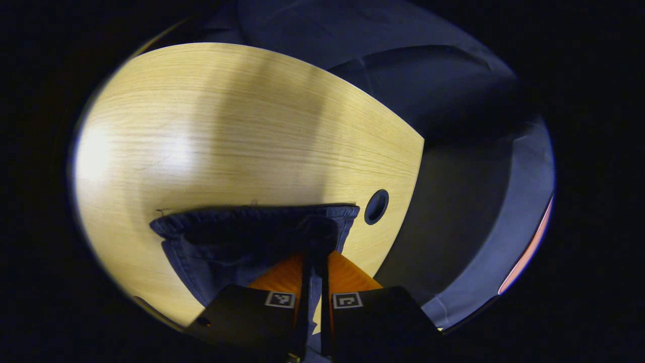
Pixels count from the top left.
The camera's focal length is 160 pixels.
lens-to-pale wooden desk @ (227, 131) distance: 8.5 centimetres
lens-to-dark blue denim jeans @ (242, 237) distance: 10.4 centimetres
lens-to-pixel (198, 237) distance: 8.3 centimetres
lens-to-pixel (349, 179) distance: 16.5 centimetres
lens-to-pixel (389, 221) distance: 26.9 centimetres
